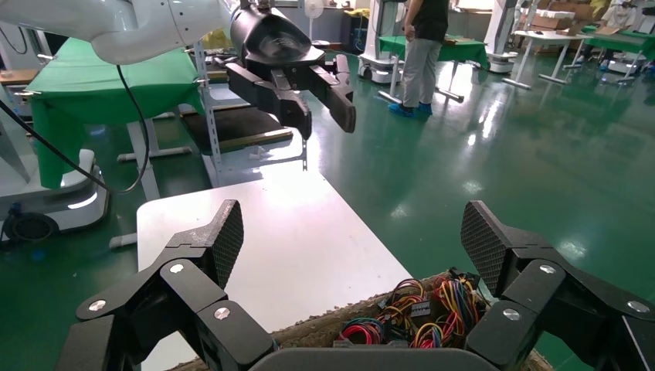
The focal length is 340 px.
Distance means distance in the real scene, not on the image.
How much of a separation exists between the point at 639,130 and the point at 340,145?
2860 mm

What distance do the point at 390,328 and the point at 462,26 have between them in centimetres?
519.2

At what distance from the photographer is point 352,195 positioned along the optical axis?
2.195m

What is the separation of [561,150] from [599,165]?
0.290 m

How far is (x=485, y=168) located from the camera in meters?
2.502

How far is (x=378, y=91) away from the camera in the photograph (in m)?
3.845

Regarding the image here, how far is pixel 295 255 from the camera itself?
809 mm

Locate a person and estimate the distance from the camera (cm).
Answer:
[424,54], 303.3 cm

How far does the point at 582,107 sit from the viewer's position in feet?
11.862

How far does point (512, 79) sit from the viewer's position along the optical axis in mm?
4407

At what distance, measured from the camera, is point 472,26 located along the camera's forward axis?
4.635 metres

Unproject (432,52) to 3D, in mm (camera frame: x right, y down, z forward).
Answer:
(930, -1233, 3039)

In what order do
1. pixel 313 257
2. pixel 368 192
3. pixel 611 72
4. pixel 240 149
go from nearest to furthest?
pixel 313 257 < pixel 240 149 < pixel 368 192 < pixel 611 72

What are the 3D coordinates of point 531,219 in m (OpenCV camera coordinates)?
(1.208, 0.184, 1.998)

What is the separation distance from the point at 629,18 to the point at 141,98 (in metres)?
6.354

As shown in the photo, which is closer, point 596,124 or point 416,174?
point 416,174

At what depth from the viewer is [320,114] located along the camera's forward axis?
3352 mm
